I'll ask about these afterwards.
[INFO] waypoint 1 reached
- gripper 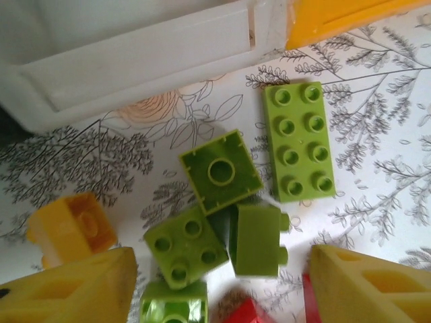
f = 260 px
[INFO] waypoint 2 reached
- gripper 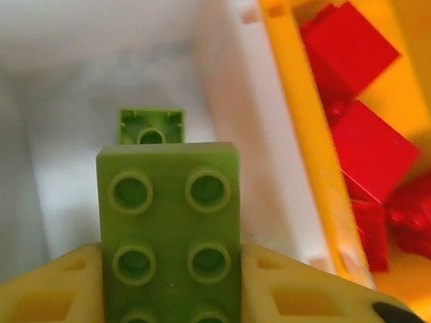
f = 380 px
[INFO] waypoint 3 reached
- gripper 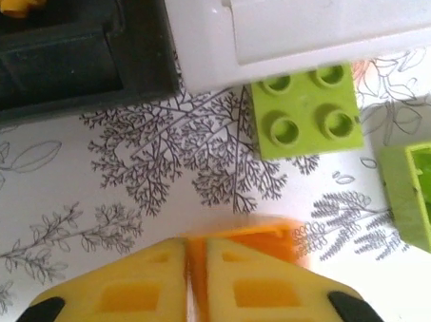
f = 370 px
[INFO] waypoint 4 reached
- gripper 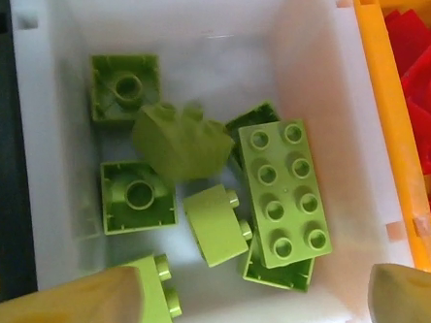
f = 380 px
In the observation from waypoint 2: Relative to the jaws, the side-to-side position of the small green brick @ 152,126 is 0.3 inches left.
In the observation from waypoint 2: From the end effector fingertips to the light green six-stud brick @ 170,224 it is 0.7 inches.
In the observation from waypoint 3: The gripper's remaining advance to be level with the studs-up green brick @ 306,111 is 1.3 inches.
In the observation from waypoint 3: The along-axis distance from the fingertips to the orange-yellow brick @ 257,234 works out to 1.1 inches.
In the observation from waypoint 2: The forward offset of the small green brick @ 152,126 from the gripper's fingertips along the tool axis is 3.5 inches.
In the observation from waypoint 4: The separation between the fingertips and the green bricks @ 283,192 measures 3.1 inches.
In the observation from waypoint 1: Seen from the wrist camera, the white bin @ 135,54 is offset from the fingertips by 1.4 inches left.
